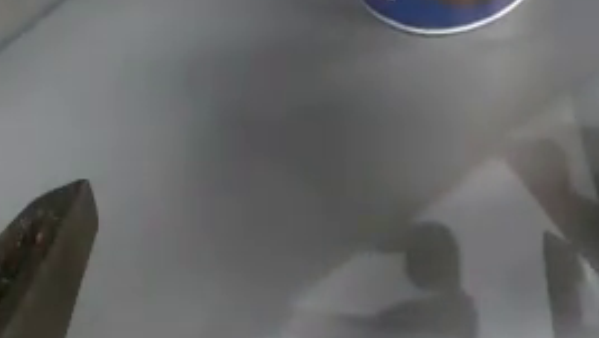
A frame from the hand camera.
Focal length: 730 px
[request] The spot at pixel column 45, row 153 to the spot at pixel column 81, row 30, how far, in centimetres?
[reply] 5.1cm.
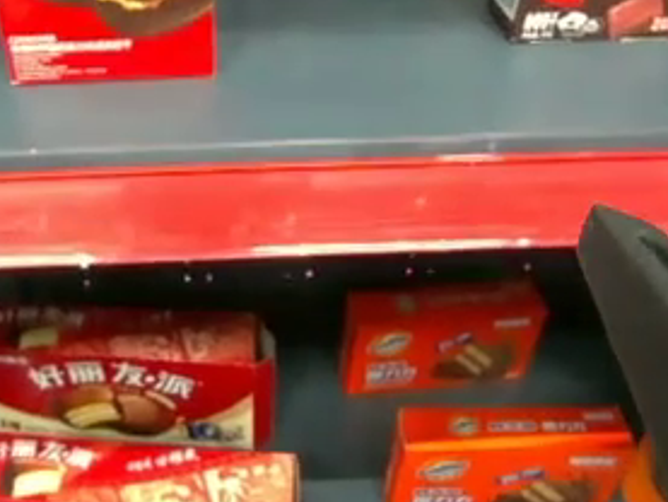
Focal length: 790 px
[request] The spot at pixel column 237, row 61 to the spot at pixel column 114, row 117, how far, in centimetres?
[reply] 7.2cm.
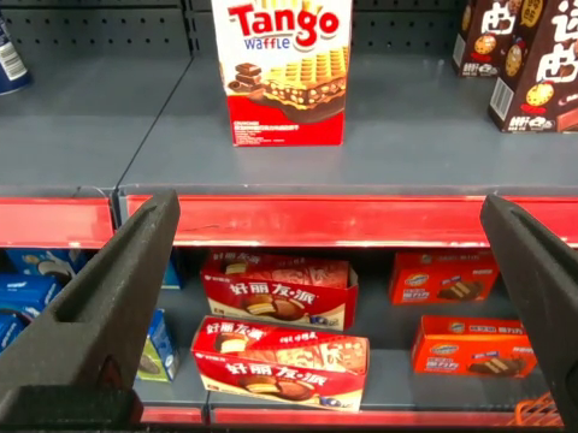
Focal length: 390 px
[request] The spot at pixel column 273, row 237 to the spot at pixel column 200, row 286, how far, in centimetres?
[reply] 47.5cm.
